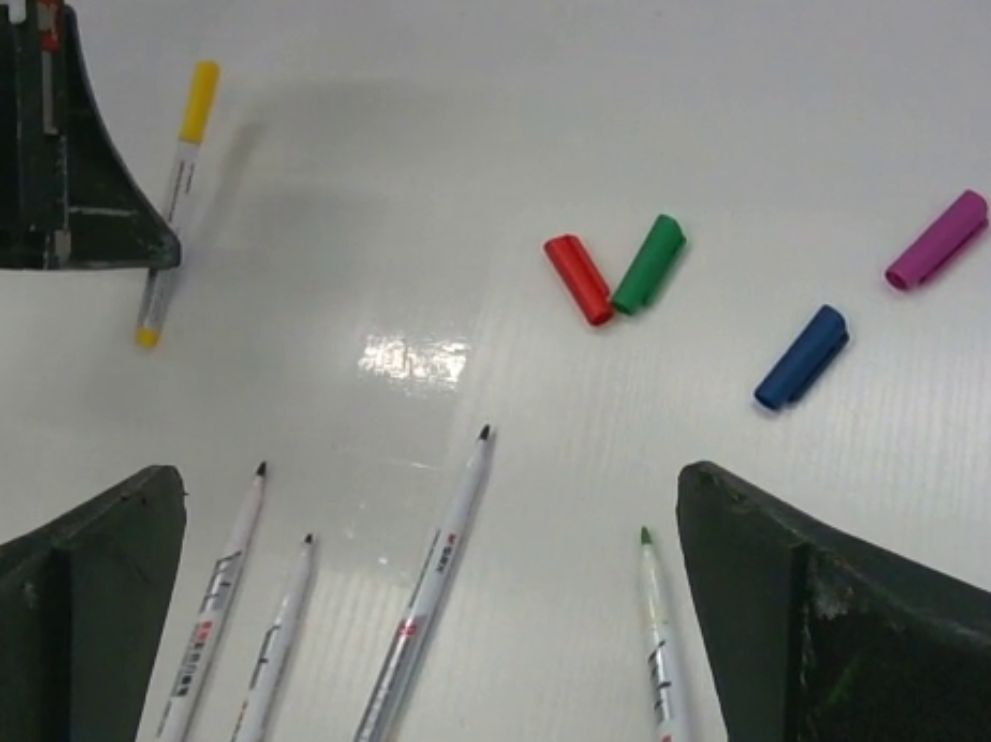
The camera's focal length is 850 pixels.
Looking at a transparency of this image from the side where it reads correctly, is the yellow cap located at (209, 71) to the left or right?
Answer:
Left
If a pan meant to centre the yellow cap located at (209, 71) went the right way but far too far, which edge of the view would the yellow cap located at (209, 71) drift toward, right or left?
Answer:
Right
